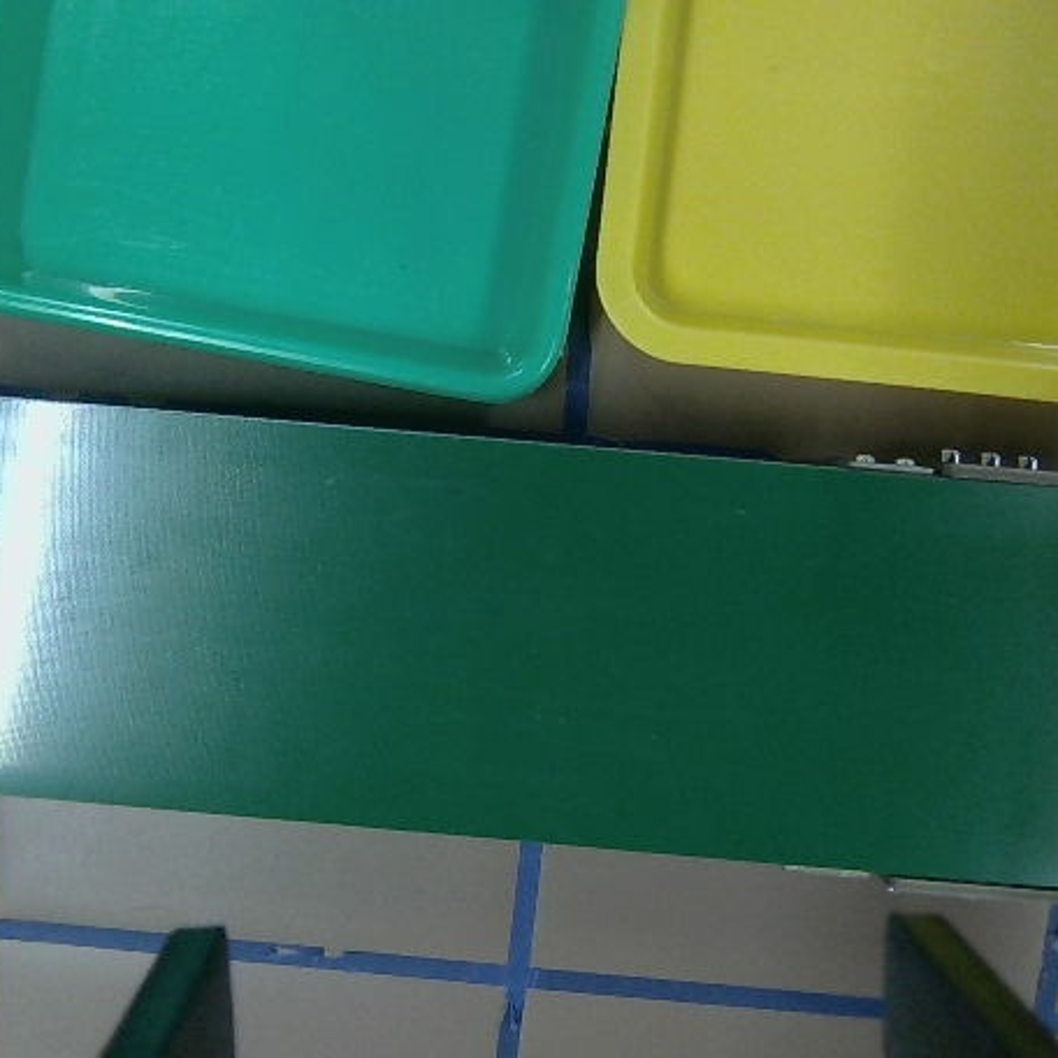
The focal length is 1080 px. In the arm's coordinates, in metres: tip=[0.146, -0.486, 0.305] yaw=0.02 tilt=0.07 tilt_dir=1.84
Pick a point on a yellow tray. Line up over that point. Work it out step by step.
Yellow tray: pixel (947, 196)
Where the gripper would land: (516, 682)
Offset right in the picture ≈ 0.181 m
Offset up in the picture ≈ 0.187 m
Picture right, in the arm's axes = (cos(yaw), sin(yaw)) = (cos(0.02), sin(0.02)) = (1.000, 0.020)
Picture up, in the arm's axes = (-sin(yaw), cos(yaw)) = (-0.020, 1.000)
Move = offset right * picture right + offset up * picture up = 0.181 * (1.000, 0.020) + 0.187 * (-0.020, 1.000) = (0.177, 0.191) m
Goal = tip + move = (0.146, -0.486) + (0.177, 0.191) = (0.323, -0.295) m
Distance to move = sqrt(0.177^2 + 0.191^2) = 0.260 m
Lined up before the move (within 0.02 m)? 0.260 >= 0.02, so no
